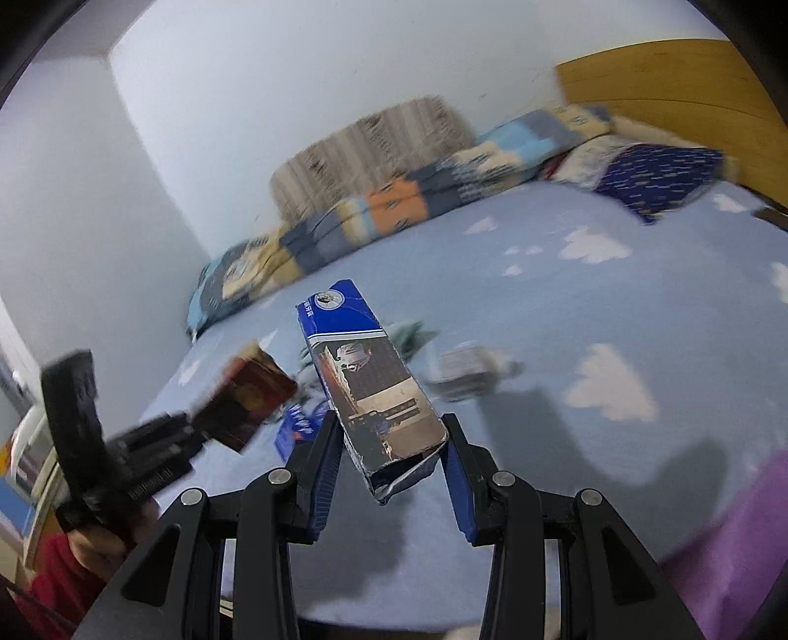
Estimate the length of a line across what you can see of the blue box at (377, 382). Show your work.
Actual size ≈ 3.3 cm
Edges: (332, 409), (406, 366)
Size in the image = sqrt((406 - 332)^2 + (409 - 366)^2) = 86 px
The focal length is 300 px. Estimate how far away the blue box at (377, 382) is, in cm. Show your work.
Depth = focal length * actual size / size in the image = 300 * 3.3 / 86 = 11.5 cm
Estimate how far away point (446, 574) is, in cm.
18.5
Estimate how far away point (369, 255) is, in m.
0.84
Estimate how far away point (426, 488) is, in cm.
24.8
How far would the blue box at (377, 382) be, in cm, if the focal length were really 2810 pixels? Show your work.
Depth = focal length * actual size / size in the image = 2810 * 3.3 / 86 = 107.8 cm
